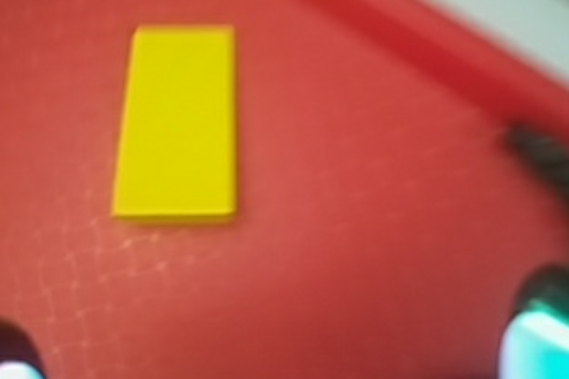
required jaw opening for the yellow block at pixel 177,155 ... 3.1 centimetres.
the yellow block at pixel 177,155 depth estimate ... 16.7 centimetres.
